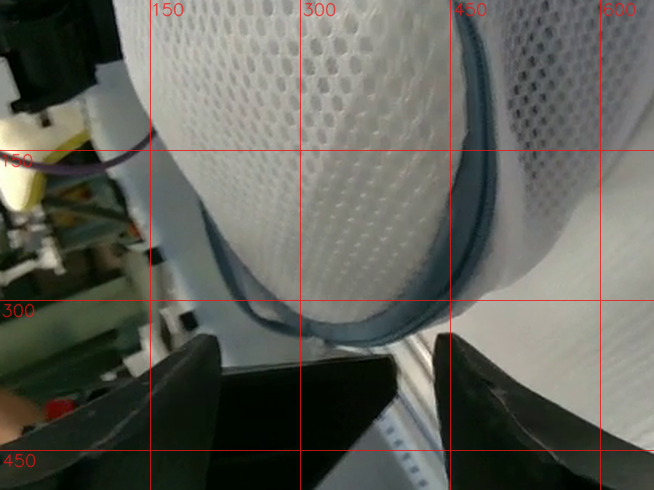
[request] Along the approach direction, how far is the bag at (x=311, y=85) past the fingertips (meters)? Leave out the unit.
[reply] 0.025
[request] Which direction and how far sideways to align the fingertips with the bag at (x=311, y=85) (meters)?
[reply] 0.002 left
